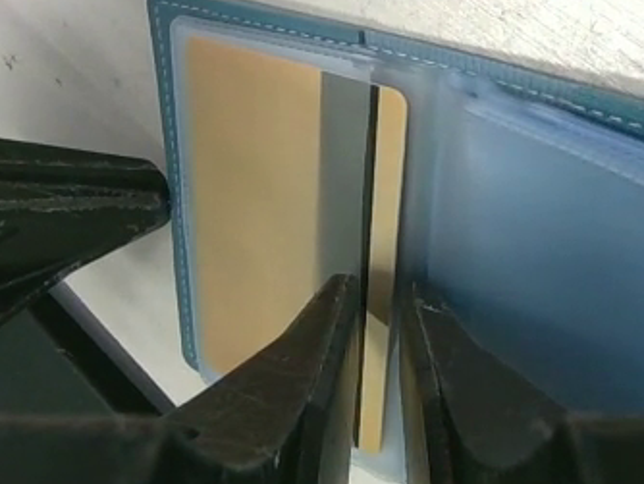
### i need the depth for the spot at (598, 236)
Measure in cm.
11.4 centimetres

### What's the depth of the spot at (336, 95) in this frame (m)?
0.140 metres

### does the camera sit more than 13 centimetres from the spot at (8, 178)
yes

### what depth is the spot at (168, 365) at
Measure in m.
0.237 metres

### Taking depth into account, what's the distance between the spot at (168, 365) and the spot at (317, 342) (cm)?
14.0 centimetres

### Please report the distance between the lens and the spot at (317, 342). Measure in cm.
10.7 centimetres

